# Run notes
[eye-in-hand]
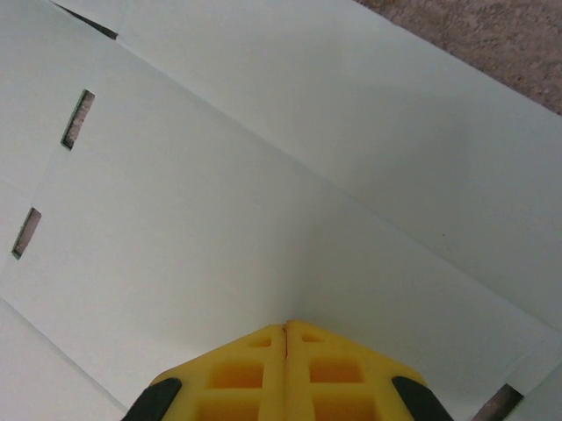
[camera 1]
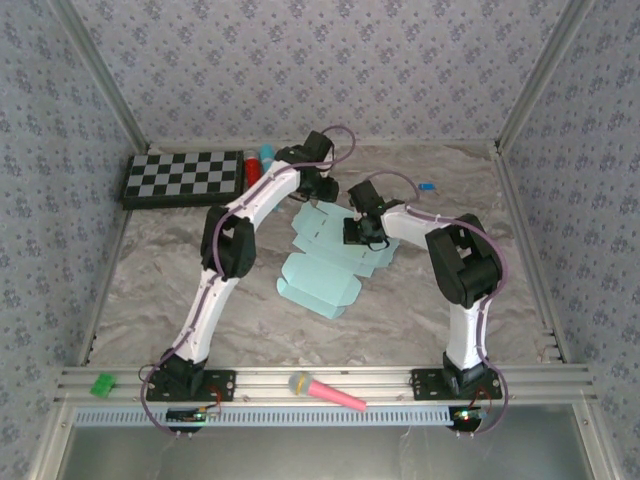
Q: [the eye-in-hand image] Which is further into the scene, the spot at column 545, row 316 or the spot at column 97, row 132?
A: The spot at column 97, row 132.
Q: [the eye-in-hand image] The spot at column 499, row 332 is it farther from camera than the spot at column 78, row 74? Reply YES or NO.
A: NO.
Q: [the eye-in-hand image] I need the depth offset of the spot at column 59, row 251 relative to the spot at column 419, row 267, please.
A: Roughly 28 millimeters.
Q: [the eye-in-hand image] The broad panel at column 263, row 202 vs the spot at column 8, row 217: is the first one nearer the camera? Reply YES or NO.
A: YES.
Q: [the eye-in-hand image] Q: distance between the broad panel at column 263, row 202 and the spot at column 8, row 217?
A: Roughly 96 millimeters.
